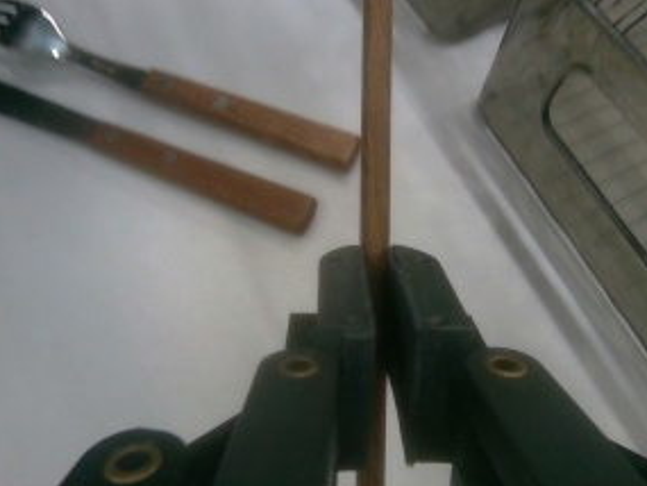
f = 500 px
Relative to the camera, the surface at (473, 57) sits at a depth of 22.9 cm.
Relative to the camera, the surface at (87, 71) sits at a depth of 22.5 cm.
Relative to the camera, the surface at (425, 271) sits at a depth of 8.7 cm.
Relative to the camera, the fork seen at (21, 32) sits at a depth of 21.7 cm.
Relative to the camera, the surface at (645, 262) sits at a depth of 15.9 cm.
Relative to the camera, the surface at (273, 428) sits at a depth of 5.6 cm.
